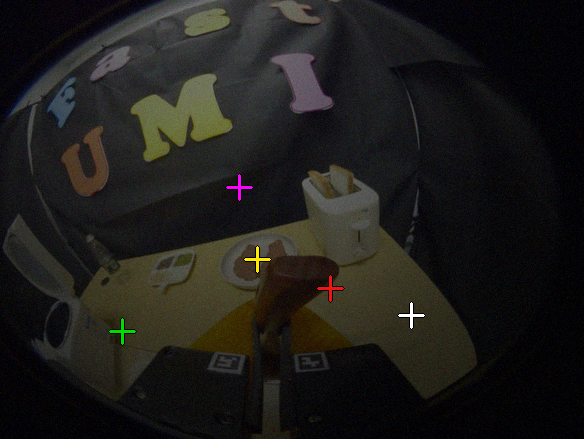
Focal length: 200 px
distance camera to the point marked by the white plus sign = 26.2 cm.
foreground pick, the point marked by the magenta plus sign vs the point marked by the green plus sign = The point marked by the green plus sign.
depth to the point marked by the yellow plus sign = 49.7 cm.
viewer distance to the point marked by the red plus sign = 37.6 cm.
